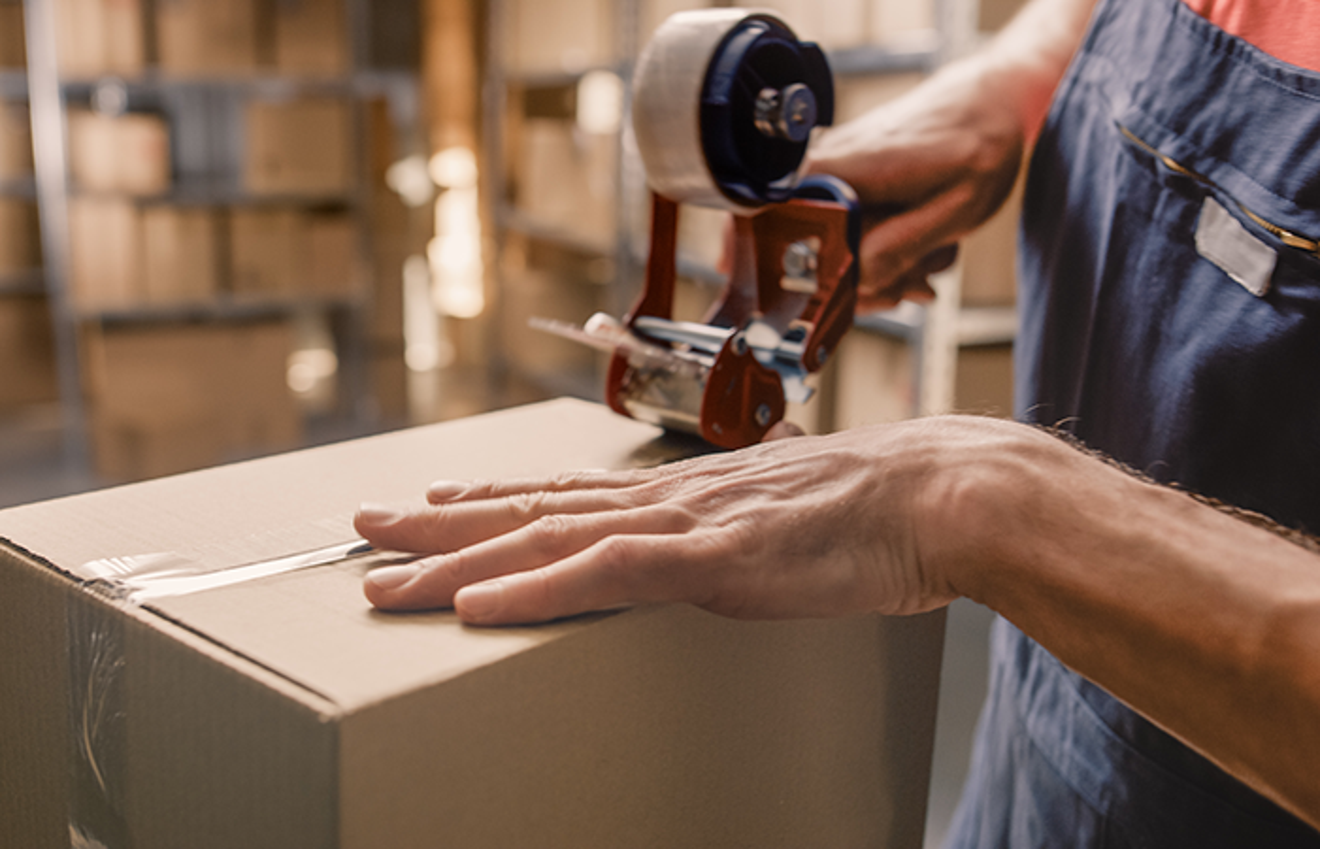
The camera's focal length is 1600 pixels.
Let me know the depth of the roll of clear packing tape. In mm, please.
~657 mm

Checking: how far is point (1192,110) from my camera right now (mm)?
~658 mm

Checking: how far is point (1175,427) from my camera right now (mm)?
~647 mm

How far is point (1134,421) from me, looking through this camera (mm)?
~672 mm

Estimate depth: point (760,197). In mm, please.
~686 mm

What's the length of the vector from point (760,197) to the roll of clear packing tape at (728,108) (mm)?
~46 mm

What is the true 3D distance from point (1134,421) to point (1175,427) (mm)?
~27 mm

